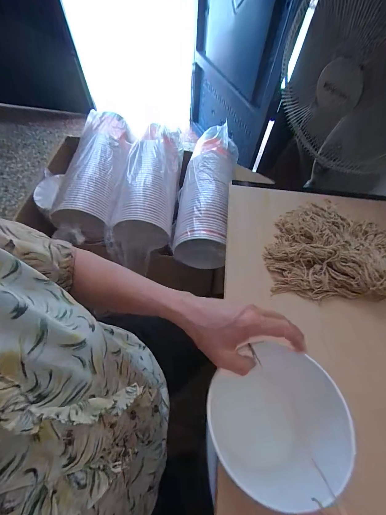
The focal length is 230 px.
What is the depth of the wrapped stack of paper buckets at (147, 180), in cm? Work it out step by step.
Endpoints: (158, 124), (136, 250)
Actual span ≈ 40.5 cm
Span in pixels = √((158 − 136)² + (250 − 124)²) = 128 px
Depth = focal length × actual span ÷ span in pixels = 230 × 40.5 ÷ 128 = 72.8 cm
